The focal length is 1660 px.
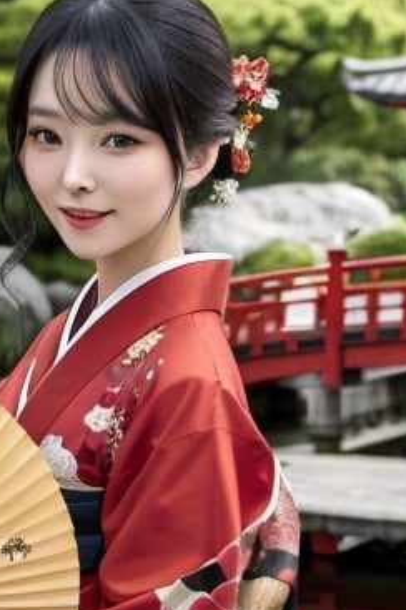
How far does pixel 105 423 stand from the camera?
6.60 ft

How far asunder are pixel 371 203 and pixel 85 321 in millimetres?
21025

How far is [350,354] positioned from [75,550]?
43.4 ft

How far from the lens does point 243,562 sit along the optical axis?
2001mm

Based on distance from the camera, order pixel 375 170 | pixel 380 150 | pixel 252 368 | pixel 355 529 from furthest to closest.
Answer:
1. pixel 375 170
2. pixel 380 150
3. pixel 252 368
4. pixel 355 529

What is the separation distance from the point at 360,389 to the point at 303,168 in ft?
38.4

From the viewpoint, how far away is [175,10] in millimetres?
2046

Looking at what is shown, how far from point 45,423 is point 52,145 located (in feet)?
1.16

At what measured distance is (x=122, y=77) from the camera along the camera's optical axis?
202 centimetres

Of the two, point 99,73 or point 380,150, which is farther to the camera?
point 380,150

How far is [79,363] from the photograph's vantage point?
2101mm

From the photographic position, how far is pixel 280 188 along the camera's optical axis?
901 inches

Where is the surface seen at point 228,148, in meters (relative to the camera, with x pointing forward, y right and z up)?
(2.26, 0.03, 0.21)

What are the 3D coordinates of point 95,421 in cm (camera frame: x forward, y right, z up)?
(202, -13, -14)

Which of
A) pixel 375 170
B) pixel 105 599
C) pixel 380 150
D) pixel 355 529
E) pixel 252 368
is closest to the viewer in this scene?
pixel 105 599

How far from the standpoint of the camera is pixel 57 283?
18.2 meters

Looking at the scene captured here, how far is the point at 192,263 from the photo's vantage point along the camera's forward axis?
2.12 meters

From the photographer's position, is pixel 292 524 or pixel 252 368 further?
pixel 252 368

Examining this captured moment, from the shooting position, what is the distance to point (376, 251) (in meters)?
20.8

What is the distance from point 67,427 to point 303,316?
16.9 meters

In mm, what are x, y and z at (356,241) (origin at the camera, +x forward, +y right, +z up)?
(21040, 1942, 796)

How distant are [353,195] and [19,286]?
791 centimetres

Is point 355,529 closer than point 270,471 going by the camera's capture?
No
